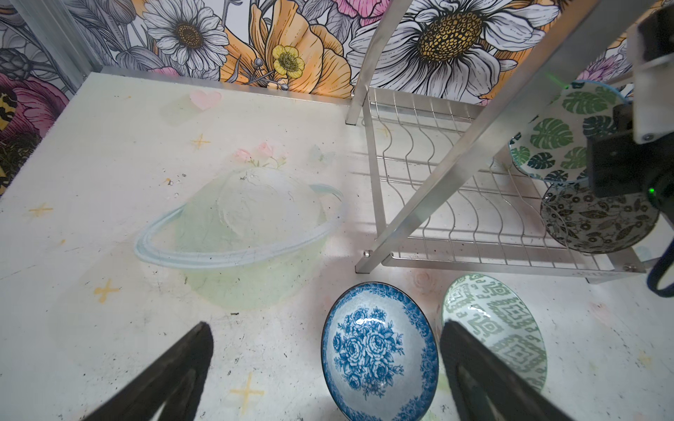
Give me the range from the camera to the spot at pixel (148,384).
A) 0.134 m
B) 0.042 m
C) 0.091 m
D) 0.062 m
D
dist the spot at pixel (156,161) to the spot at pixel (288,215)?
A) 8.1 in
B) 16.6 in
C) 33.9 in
A
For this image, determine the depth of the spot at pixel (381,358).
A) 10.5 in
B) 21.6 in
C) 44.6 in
A
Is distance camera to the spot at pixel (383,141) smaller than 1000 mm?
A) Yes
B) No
A
